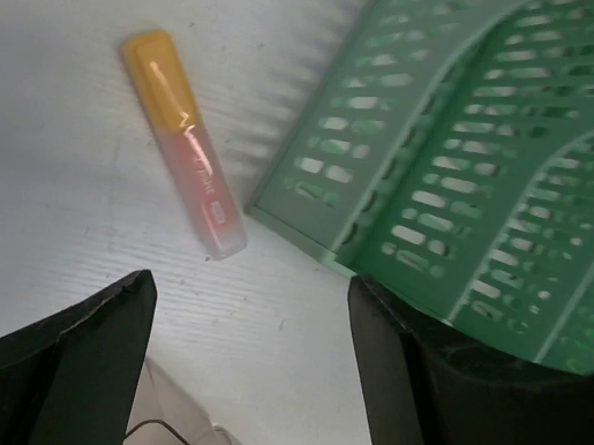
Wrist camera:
the orange-and-pink highlighter L/R:
left
range to the orange-and-pink highlighter:
222mm
